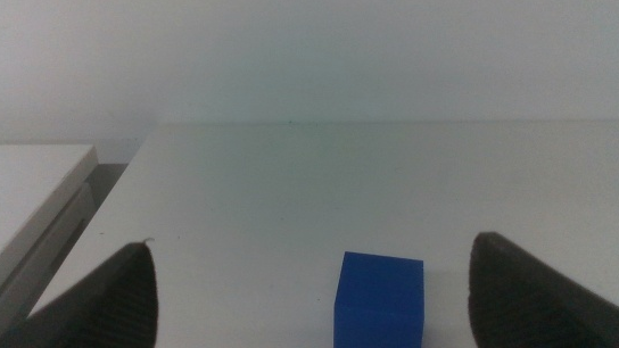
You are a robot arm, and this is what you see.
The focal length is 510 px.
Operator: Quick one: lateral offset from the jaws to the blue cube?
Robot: 4.5cm to the right
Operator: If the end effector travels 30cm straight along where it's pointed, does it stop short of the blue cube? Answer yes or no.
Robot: no
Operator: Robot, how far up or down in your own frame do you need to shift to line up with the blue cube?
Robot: 11.5cm down
